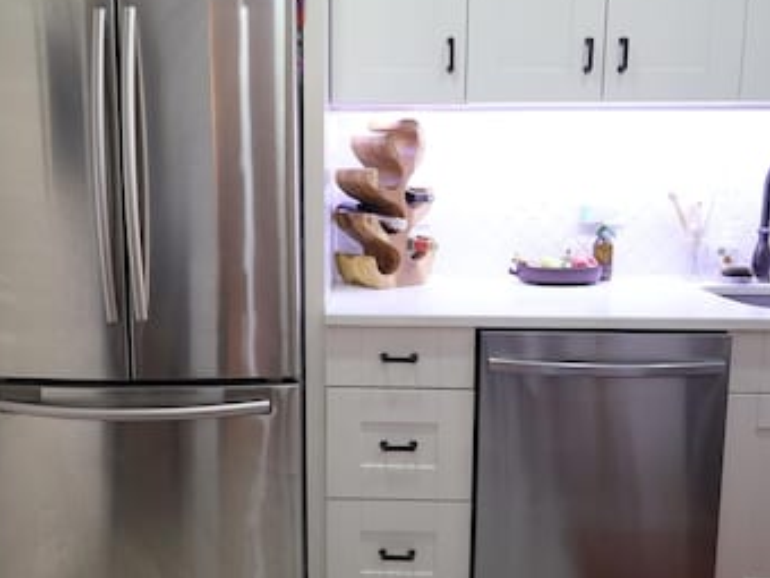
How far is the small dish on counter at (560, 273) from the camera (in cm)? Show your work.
Edges: (509, 273), (601, 276)
Physical size ≈ 28.1 cm
Apparent size = √((601 - 509)² + (276 - 273)²) = 92 px
Focal length ≈ 690 px
Distance = focal length · physical size / apparent size = 690 · 28.1 / 92 = 210.8 cm
